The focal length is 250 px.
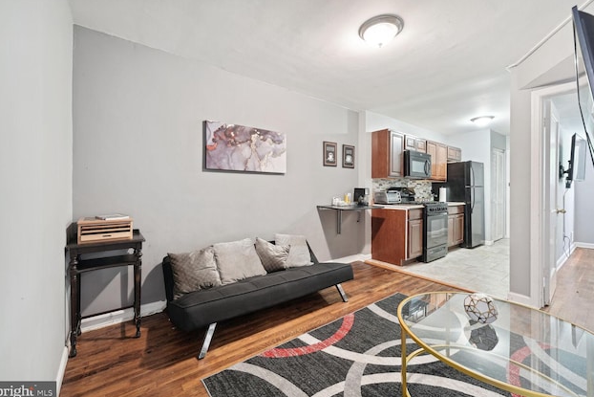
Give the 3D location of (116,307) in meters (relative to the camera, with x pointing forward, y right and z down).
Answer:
(2.22, -1.59, 0.96)

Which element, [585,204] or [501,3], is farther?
[585,204]

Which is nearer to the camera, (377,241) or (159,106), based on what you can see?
(159,106)

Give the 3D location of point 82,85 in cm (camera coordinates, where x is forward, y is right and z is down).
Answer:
(209, -178, -94)

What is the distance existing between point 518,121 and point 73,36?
4.19 metres

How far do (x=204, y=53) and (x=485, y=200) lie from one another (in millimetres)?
6122

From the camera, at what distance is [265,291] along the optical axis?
213cm

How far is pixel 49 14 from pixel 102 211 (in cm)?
141

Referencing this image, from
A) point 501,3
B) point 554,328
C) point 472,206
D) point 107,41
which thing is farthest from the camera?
point 472,206

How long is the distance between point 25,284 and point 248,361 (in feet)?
4.28

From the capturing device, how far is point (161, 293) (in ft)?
8.07

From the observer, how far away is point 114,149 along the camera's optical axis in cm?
221

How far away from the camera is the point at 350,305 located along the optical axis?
258 cm

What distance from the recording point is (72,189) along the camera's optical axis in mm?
2031

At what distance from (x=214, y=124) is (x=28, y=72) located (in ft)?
5.53

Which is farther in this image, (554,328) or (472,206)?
(472,206)

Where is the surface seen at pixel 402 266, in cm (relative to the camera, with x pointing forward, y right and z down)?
(393, 164, 106)

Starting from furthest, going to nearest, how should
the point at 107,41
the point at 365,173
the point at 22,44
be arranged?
the point at 365,173 → the point at 107,41 → the point at 22,44

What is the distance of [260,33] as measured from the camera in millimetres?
2208

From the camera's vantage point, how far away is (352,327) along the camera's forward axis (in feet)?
7.07

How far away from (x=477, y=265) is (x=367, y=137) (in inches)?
107

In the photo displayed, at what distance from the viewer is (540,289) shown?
2526 millimetres

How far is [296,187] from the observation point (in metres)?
3.45
